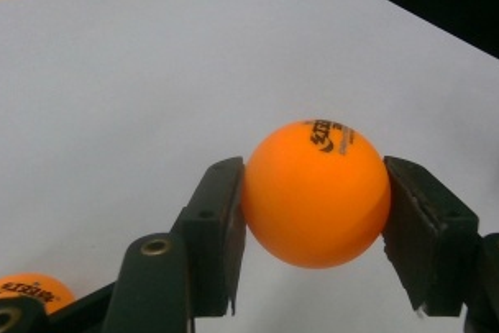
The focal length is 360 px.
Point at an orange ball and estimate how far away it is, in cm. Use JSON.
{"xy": [317, 187], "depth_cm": 7.0}
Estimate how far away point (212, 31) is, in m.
0.315
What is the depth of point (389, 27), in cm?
39.8
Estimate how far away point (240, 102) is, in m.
0.266
